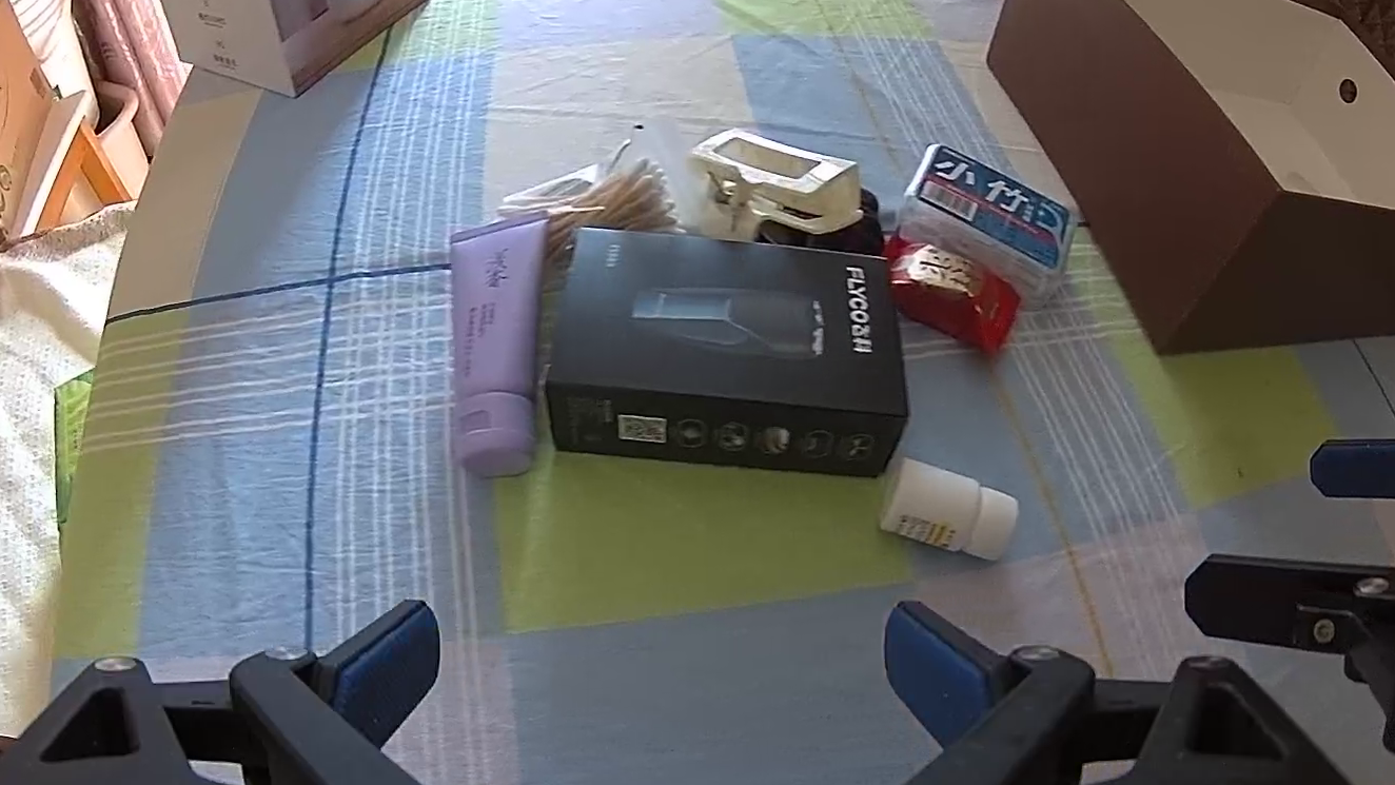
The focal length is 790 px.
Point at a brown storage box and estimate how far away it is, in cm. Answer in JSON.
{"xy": [1217, 236], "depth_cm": 28.2}
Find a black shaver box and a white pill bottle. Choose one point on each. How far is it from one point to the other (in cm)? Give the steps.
Black shaver box: at (732, 351), depth ≈ 27.3 cm
White pill bottle: at (946, 510), depth ≈ 26.5 cm
Difference in the image plane ≈ 9.5 cm
Depth difference = 27.3 - 26.5 = 0.8 cm
Total distance = sqrt(difference in the image plane^2 + depth difference^2) = sqrt(9.5^2 + 0.8^2) = 9.5 cm
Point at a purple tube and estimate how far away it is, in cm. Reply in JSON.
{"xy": [495, 339], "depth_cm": 28.7}
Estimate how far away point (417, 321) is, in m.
0.33
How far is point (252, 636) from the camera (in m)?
0.25
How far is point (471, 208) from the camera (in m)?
0.36
